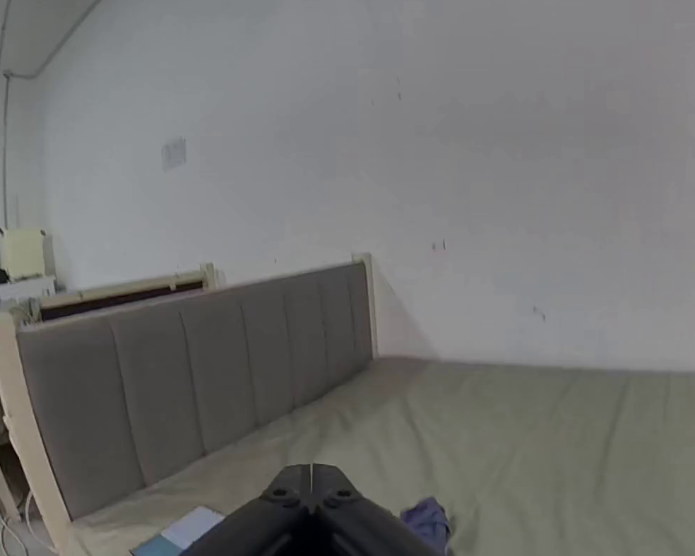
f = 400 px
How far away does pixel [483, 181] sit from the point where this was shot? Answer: I'd estimate 124.4 centimeters.
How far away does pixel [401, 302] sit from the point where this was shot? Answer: I'd estimate 144.7 centimeters.
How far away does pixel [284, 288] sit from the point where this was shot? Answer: I'd estimate 104.3 centimeters.
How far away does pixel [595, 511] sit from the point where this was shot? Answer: I'd estimate 48.6 centimeters.
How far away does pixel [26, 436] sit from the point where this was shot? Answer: I'd estimate 46.9 centimeters.
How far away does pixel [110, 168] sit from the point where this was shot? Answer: I'd estimate 242.1 centimeters.
